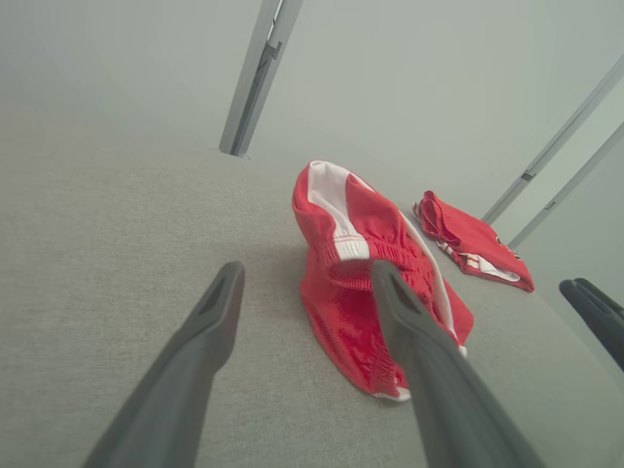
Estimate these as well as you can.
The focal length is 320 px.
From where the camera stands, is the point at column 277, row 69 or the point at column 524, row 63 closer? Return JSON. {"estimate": "point at column 277, row 69"}
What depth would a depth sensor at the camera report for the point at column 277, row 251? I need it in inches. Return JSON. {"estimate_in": 12}
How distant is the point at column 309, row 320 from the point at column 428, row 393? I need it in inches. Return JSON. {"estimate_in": 8}
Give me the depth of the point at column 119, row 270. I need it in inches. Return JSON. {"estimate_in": 8}
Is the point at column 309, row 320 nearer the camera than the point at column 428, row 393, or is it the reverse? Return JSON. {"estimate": "point at column 428, row 393"}
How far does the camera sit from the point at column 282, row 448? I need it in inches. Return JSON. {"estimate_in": 7}
